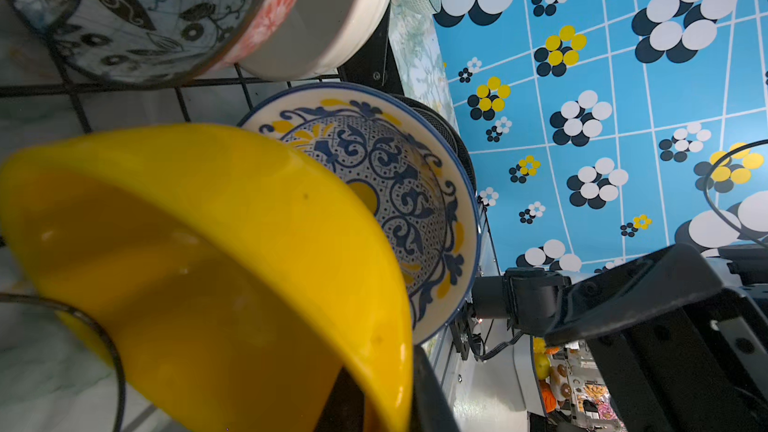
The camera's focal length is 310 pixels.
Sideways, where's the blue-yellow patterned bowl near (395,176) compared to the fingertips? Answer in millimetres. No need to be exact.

9 millimetres right

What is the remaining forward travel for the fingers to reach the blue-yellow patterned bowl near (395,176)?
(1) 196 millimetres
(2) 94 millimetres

(2)

